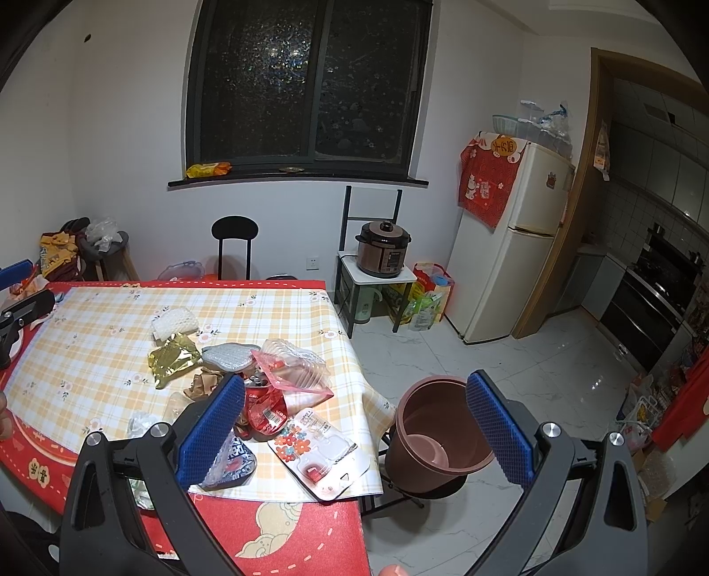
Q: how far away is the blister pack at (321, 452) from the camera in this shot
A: It's about 39.3 cm away.
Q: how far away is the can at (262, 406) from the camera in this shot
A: It's about 41.7 cm away.
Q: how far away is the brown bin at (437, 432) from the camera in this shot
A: It's about 66.4 cm away.
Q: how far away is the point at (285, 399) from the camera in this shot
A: It's about 49.9 cm away.
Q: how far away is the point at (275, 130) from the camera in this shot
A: It's about 131.5 cm away.
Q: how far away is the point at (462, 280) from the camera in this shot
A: It's about 175.7 cm away.
